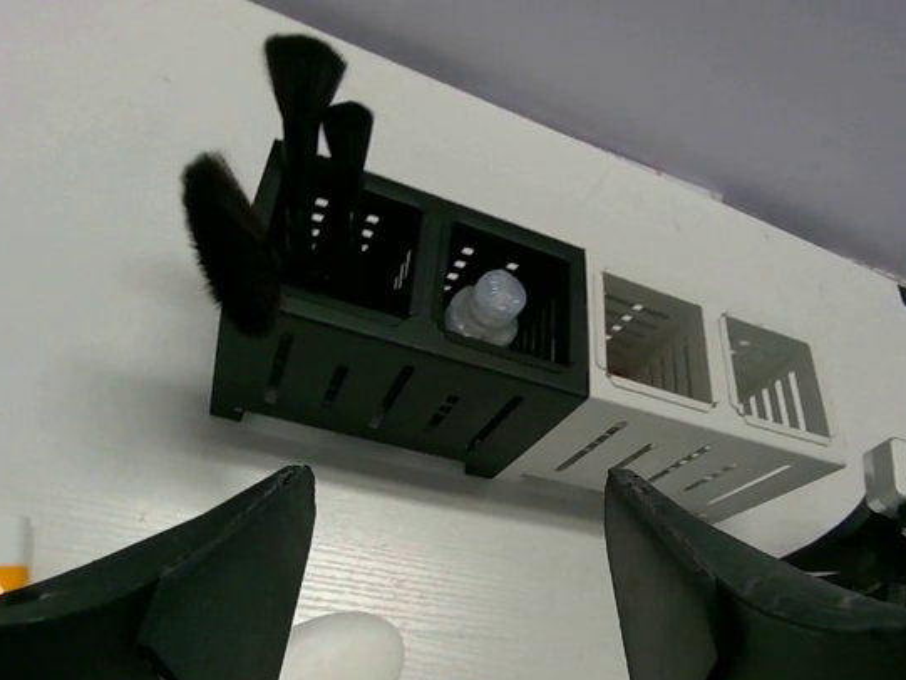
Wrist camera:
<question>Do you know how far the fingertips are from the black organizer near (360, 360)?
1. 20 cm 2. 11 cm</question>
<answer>1. 20 cm</answer>
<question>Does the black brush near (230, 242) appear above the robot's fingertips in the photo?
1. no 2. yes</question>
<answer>2. yes</answer>
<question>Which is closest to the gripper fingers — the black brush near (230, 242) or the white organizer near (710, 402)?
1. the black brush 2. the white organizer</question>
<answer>1. the black brush</answer>
